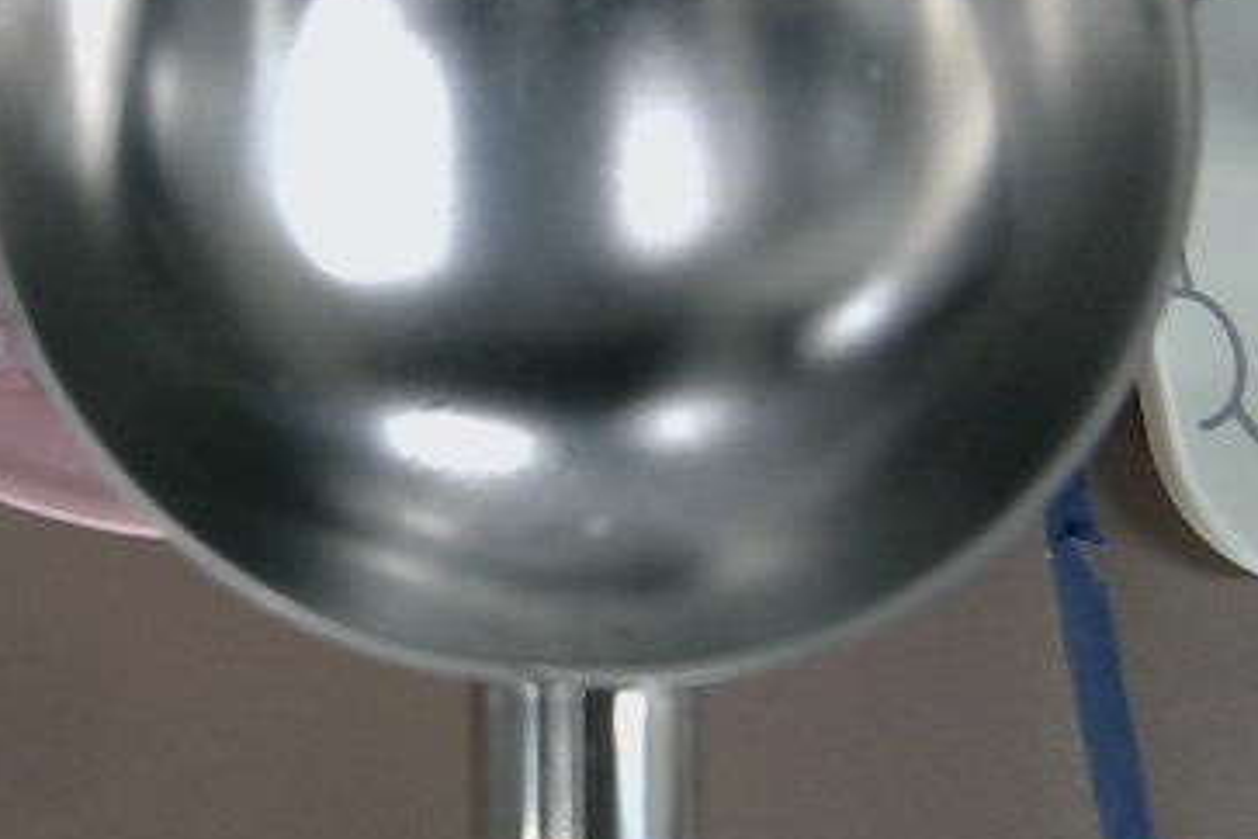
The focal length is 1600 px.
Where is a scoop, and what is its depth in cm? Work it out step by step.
Position in the image: (583, 195)
Edges: (46, 360), (1144, 325)
Span in the image = √((1144 − 46)² + (360 − 325)²) = 1099 px
Physical span ≈ 8.7 cm
Distance from the camera = focal length × physical span ÷ span in the image = 1600 × 8.7 ÷ 1099 = 12.7 cm
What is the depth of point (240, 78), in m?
0.14
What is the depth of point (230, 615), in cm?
29.9
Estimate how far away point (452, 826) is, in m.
0.29
